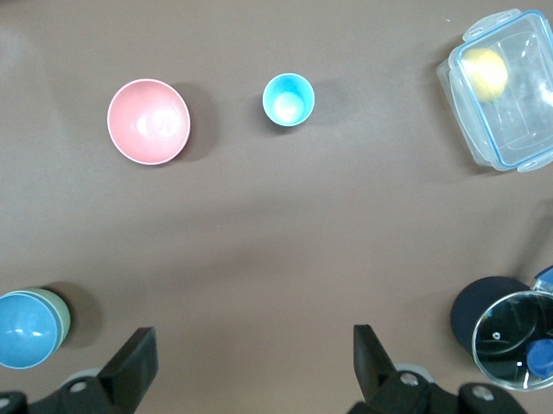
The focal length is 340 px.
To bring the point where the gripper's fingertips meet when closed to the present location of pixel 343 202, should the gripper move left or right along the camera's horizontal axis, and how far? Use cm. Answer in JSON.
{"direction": "right", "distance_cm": 12.5}

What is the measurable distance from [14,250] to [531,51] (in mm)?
957

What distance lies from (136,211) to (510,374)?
70.1cm

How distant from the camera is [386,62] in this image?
0.552m

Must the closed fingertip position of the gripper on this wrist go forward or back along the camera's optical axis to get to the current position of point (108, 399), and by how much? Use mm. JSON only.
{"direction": "back", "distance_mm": 68}

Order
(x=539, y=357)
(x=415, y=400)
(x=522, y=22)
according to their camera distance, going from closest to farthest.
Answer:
(x=415, y=400) < (x=522, y=22) < (x=539, y=357)

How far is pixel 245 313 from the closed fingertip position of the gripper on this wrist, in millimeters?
491

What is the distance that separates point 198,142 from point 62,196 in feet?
0.900

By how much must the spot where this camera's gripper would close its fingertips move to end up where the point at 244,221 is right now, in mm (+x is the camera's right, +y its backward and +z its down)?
(-51, -440, -36)

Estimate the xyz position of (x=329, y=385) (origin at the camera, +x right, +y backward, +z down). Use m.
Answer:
(0.100, -0.649, 0.346)

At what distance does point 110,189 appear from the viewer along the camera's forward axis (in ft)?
1.985

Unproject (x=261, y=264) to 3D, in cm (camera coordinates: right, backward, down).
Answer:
(-3.2, -61.5, 10.3)

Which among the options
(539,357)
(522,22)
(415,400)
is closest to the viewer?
(415,400)

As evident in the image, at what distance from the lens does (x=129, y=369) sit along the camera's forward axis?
0.397 feet

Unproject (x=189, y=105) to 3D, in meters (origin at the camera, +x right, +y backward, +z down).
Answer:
(-0.154, -0.577, -0.178)

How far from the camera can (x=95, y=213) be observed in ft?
2.013

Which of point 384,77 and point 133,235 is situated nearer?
point 384,77

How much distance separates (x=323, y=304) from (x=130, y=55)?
558 mm

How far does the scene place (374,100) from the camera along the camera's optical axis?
0.563m

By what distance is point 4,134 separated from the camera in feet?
1.959

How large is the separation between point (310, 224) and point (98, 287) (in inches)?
16.68

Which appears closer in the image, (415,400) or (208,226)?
(415,400)

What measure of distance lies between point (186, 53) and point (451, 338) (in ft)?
2.307

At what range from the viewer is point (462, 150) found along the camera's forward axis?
0.570m

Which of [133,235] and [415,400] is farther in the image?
[133,235]

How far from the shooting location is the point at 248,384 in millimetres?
655

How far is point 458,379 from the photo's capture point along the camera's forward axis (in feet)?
2.091
